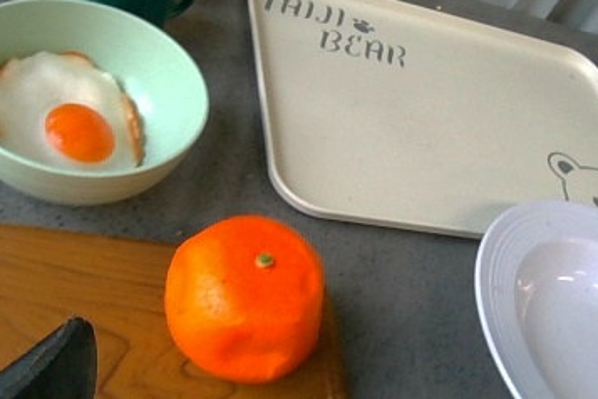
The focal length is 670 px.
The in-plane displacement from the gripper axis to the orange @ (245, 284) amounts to 3.0 cm to the left and 9.8 cm down.
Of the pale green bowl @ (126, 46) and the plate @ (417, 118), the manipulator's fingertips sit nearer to the pale green bowl.
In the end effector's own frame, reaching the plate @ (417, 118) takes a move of 8.4 cm to the right, 13.3 cm down and 40.2 cm forward.
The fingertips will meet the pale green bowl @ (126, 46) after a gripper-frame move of 10.9 cm to the left, 4.7 cm down and 30.7 cm forward.
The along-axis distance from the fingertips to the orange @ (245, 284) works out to 14.5 cm.
